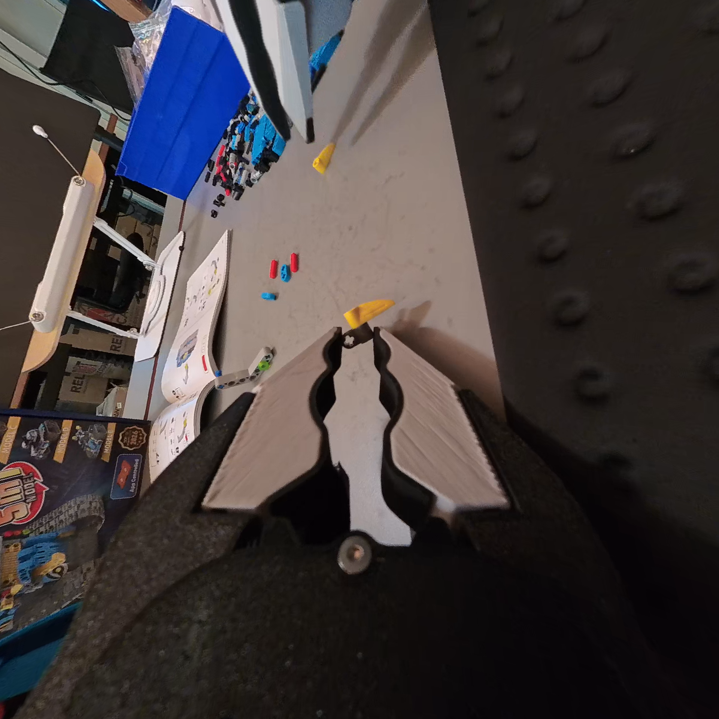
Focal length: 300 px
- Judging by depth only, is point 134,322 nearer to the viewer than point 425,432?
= no
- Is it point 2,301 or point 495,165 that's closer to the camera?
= point 495,165
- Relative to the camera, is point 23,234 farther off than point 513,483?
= yes
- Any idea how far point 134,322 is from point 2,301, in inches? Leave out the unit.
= 130.9
